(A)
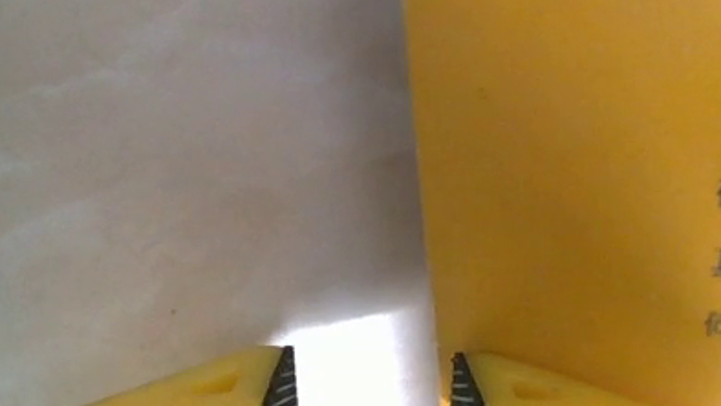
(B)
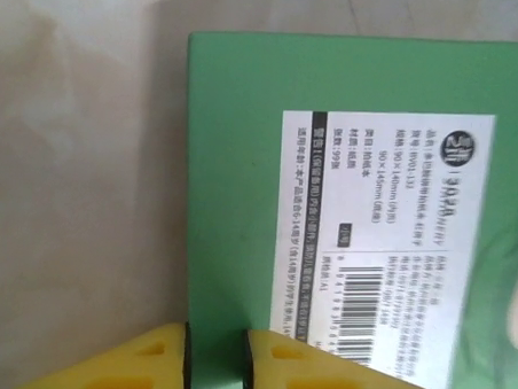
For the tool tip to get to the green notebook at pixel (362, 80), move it 25mm to the right, 54mm up and 11mm forward.
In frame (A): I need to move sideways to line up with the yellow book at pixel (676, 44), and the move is 27mm to the right.
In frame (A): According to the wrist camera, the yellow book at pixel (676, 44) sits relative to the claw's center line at 49mm up.
